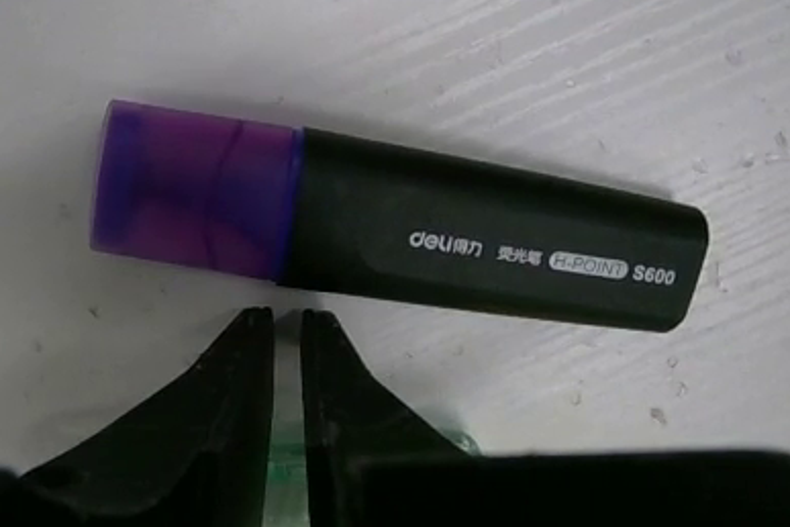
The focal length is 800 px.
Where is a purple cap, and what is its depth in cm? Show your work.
Location: (196, 186)
Opposite edges: (99, 175), (292, 205)
Apparent size = √((292 − 99)² + (205 − 175)²) = 195 px
Real size ≈ 3.2 cm
Distance = focal length × real size ÷ apparent size = 800 × 3.2 ÷ 195 = 13.1 cm
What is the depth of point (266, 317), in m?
0.140
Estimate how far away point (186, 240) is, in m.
0.132
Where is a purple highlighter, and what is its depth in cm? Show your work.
Location: (297, 207)
Opposite edges: (99, 178), (701, 266)
Apparent size = √((701 − 99)² + (266 − 178)²) = 608 px
Real size ≈ 10.4 cm
Distance = focal length × real size ÷ apparent size = 800 × 10.4 ÷ 608 = 13.7 cm
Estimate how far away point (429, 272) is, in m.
0.134
